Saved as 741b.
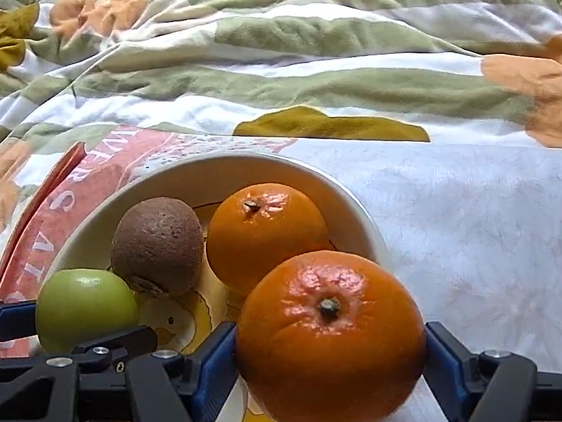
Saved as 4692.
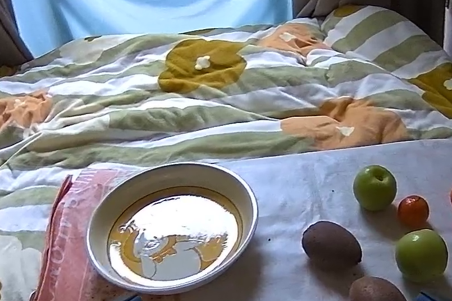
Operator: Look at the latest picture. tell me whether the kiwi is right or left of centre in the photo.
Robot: right
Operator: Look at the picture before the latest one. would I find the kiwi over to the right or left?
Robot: left
